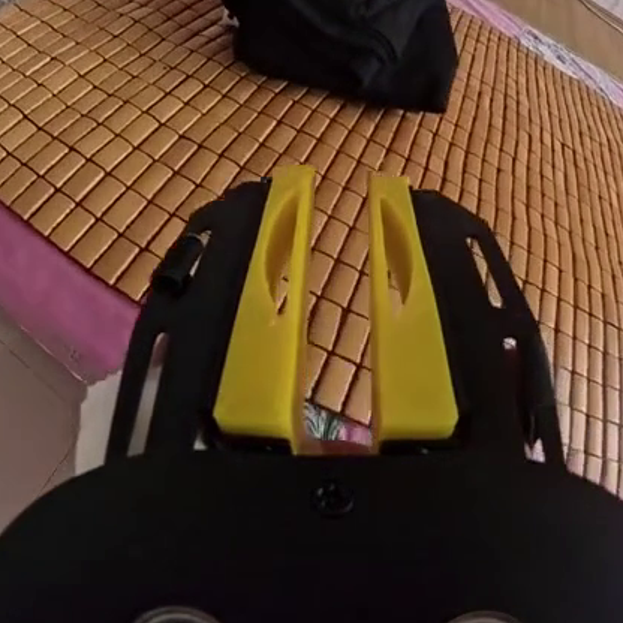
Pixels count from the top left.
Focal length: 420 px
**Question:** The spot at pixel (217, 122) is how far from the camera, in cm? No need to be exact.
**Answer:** Around 39 centimetres.

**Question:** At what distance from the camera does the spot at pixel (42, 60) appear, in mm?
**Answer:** Around 359 millimetres.

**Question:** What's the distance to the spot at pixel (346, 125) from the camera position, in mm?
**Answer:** Around 442 millimetres.

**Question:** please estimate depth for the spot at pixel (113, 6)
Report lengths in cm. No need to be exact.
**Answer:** Around 42 centimetres.

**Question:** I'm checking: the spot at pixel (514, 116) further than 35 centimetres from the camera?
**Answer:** Yes.

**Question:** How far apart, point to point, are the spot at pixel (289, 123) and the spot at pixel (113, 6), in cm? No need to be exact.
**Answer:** Around 31 centimetres.

